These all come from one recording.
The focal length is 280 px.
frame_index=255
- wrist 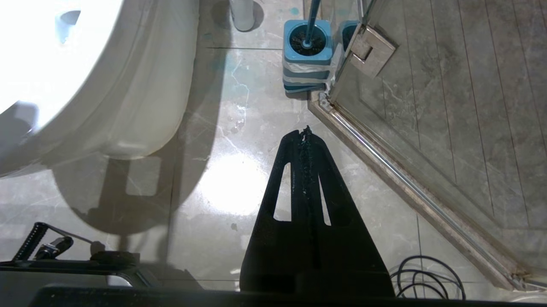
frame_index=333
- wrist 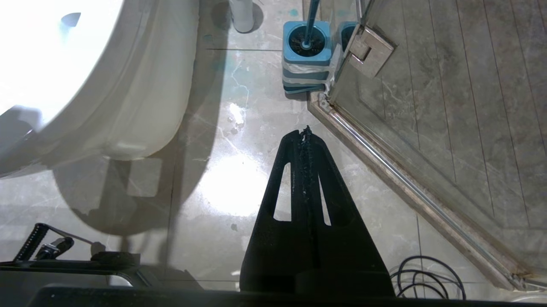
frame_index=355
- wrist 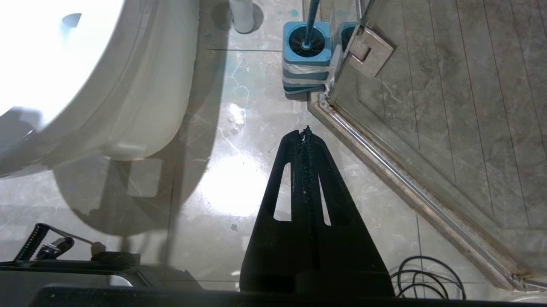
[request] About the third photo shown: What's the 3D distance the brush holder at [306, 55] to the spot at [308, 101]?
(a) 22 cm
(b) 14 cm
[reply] (b)
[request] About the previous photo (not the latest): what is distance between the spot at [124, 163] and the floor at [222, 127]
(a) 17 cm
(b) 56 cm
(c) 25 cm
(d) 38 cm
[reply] (c)
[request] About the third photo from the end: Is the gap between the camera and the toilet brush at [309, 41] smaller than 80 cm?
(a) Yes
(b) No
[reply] (a)
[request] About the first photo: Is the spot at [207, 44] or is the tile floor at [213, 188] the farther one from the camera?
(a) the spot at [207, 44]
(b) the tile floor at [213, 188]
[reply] (a)
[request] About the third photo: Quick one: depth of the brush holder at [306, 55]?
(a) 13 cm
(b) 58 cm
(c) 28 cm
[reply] (b)
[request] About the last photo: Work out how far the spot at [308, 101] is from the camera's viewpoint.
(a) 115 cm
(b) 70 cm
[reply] (b)
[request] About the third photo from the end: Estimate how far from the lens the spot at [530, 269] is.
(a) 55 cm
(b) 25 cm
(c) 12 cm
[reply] (a)
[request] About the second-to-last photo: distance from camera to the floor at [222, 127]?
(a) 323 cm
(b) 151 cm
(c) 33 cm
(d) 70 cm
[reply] (d)
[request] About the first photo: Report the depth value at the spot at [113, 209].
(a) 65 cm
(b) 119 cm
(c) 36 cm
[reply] (a)
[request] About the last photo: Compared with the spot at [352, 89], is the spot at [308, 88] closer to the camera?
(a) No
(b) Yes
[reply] (a)
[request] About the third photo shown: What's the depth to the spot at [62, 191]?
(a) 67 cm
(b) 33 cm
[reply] (a)
